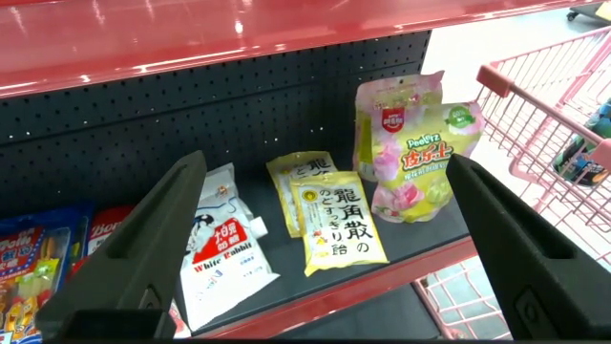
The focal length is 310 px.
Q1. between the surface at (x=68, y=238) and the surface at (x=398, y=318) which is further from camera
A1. The surface at (x=398, y=318).

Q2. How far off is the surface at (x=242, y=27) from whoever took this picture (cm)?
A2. 16.0 cm.

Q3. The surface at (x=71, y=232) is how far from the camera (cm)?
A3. 50.6 cm.

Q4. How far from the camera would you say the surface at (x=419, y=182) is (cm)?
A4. 50.4 cm.

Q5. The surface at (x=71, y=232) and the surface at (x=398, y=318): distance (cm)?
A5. 75.9 cm.

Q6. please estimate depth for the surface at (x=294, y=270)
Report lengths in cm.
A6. 48.9 cm.

